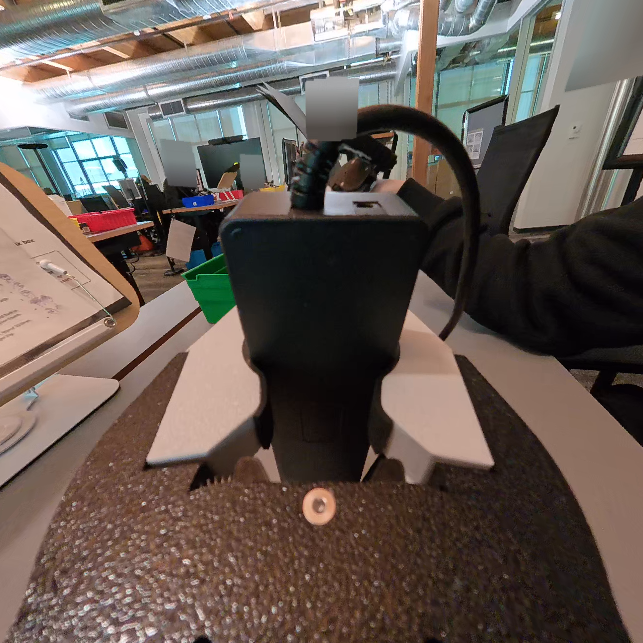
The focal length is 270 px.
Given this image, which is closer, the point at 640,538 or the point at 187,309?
the point at 640,538

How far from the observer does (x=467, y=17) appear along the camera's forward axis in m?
3.493

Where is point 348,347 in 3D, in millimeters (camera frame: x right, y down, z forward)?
(8, 8, 82)

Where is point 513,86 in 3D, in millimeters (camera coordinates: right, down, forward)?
(2671, -3263, 3752)

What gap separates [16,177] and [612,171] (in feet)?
14.153

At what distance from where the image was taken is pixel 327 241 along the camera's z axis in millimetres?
62

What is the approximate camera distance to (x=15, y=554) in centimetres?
20.7

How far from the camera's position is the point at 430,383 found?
81 mm

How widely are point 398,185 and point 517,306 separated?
243mm

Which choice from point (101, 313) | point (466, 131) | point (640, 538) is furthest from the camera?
point (466, 131)

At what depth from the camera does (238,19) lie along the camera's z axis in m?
4.413

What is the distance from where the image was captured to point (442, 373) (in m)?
0.084

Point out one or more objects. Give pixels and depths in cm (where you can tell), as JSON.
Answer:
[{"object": "thick black cable", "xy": [472, 195]}, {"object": "black box-shaped hub", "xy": [323, 278], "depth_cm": 6.8}, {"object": "empty port", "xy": [365, 204], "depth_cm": 6.7}]

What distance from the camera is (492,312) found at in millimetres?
385

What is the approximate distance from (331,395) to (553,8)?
19.673ft

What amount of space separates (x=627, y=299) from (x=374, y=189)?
1.054 feet

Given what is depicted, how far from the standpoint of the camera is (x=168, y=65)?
15.499 feet

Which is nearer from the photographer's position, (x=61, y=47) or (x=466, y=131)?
(x=466, y=131)
